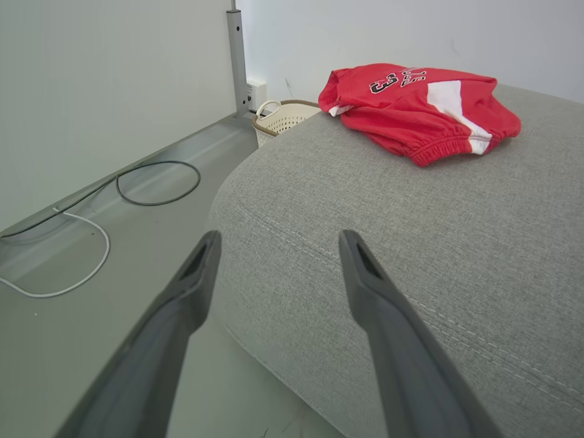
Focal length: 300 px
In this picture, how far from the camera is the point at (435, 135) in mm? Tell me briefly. About 255 mm from the camera.
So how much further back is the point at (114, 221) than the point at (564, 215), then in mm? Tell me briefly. 464 mm farther.
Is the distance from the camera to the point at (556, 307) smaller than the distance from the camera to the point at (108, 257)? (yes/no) Yes
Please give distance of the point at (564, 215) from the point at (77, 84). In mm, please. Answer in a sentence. It's about 743 mm.
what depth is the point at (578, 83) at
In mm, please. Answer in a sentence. That's 511 mm.
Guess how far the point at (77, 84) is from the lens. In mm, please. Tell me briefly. Approximately 540 mm.
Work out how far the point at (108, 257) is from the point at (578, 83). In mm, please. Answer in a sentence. They're about 940 mm apart.
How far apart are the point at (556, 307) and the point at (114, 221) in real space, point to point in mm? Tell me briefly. Just about 769 mm.
